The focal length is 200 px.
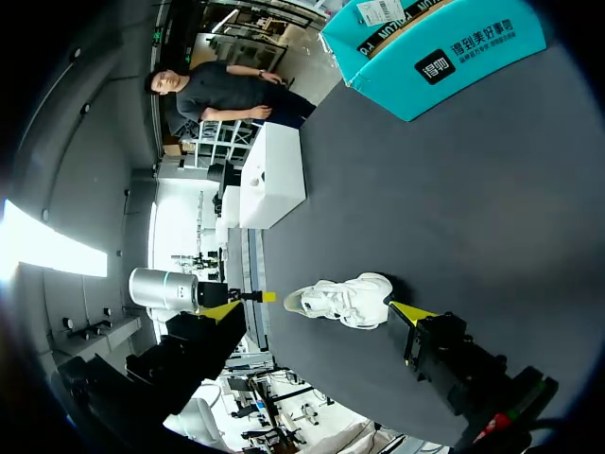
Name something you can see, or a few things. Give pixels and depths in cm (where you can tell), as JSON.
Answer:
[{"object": "shoe", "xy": [343, 298], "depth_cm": 35.5}, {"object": "open teal shoebox", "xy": [434, 47]}]

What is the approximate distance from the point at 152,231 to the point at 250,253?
13.542 ft

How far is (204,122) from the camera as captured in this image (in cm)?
282.0

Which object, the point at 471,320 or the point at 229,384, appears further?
the point at 229,384

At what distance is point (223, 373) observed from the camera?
153.0 cm

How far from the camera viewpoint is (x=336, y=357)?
48.1 cm

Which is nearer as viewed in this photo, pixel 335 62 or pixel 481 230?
pixel 481 230

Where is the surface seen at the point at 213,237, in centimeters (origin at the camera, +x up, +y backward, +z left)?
(-11.2, -393.9, 227.1)

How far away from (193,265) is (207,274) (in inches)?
107.15

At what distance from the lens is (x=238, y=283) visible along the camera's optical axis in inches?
65.02

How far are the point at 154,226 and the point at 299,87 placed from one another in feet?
14.386

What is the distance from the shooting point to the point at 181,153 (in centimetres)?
390.4

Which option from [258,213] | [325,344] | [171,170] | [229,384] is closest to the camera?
[325,344]

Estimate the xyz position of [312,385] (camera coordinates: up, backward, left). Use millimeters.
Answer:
(-572, -584, 16)

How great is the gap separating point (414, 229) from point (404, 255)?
0.170 ft

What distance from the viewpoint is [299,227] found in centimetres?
67.1

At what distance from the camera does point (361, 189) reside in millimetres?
429

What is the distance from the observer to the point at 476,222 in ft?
0.720
